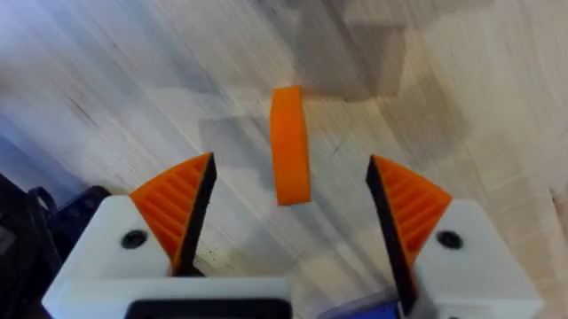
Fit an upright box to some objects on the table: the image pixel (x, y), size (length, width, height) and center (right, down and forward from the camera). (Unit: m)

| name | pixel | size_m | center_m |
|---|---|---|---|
| orange rectangular block | [287, 127] | [0.044, 0.021, 0.087] | [0.005, -0.017, 0.214] |

